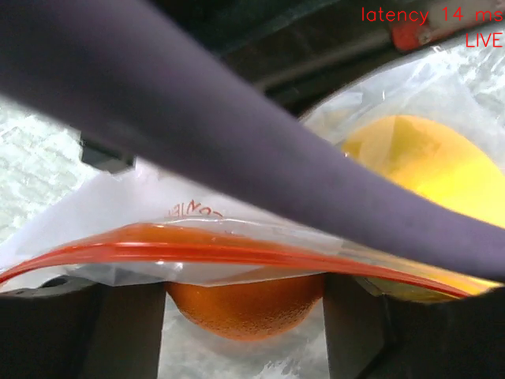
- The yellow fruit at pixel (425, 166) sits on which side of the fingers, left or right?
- Right.
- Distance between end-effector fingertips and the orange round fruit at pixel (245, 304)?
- ~1.6 inches.
